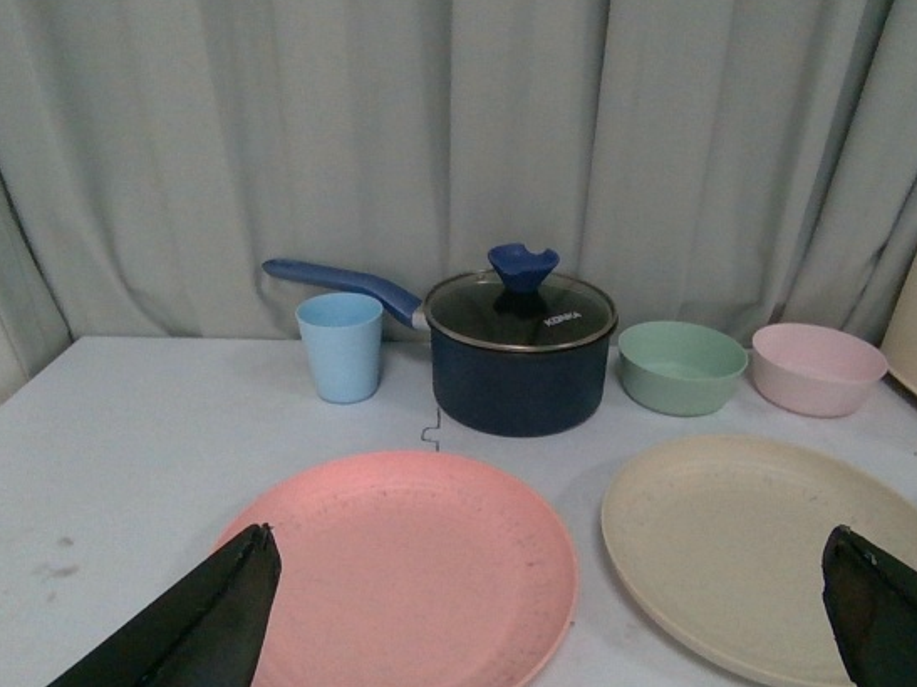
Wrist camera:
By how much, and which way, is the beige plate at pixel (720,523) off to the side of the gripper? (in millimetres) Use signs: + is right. 166
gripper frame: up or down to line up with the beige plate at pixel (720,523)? down
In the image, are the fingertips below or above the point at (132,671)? above
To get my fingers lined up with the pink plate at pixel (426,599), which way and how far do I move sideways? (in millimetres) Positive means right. -39
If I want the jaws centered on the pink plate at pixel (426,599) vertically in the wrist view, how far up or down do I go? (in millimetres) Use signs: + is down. 252
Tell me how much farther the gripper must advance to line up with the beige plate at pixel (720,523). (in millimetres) 286
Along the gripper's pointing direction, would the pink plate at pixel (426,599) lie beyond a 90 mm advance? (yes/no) yes
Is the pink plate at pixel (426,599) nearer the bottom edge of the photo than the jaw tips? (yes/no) yes
